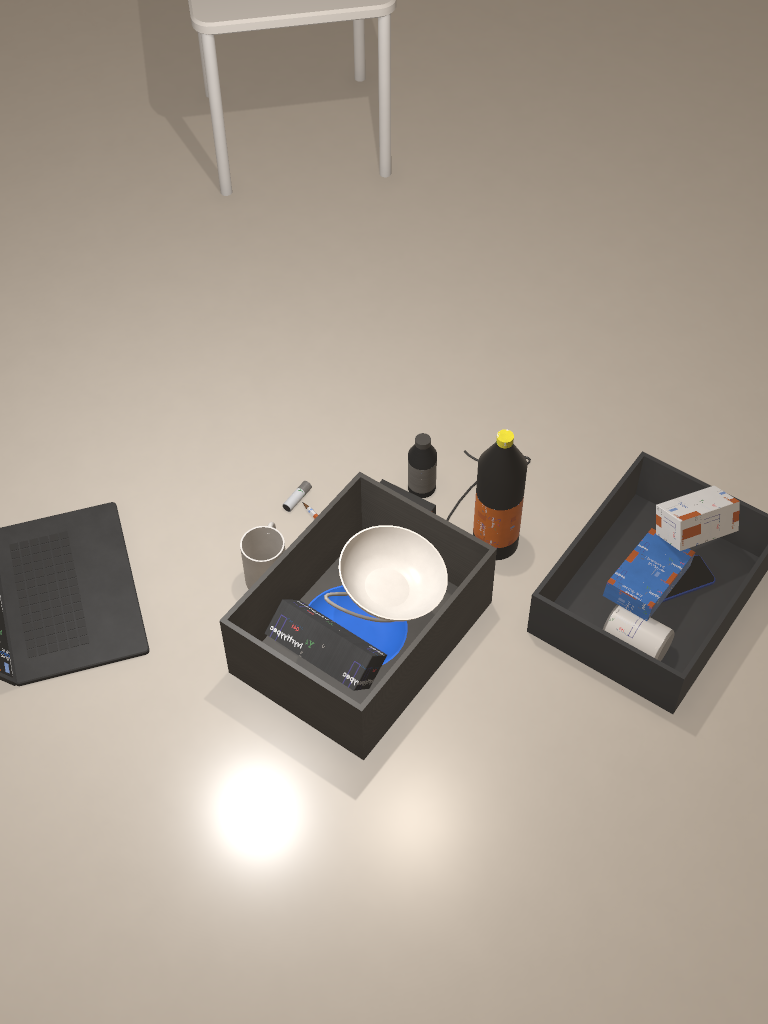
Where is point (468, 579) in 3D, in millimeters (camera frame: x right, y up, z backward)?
(146, -117, -2435)

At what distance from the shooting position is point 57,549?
105.26 inches

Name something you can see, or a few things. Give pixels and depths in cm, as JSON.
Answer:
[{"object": "can", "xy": [640, 632], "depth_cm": 248.1}, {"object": "box", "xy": [648, 575], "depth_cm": 251.3}]

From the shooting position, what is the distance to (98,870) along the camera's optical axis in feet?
7.534

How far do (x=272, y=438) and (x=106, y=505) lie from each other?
0.361 meters

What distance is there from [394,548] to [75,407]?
81.9 centimetres

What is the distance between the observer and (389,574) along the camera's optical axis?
249.5 centimetres

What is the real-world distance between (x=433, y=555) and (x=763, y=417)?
0.838 metres

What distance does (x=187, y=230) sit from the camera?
10.622 feet

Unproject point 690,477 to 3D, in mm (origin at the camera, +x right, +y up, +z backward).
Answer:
(573, 64, -2633)

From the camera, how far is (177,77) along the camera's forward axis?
11.778ft

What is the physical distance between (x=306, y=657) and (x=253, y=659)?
0.116 meters

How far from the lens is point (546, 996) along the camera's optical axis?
7.111 feet

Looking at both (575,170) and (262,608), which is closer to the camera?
(262,608)

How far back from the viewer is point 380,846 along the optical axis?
2.319 metres

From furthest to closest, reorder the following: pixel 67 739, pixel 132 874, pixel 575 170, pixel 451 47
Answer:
pixel 451 47, pixel 575 170, pixel 67 739, pixel 132 874

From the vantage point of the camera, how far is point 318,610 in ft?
8.186

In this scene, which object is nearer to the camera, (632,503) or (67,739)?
(67,739)
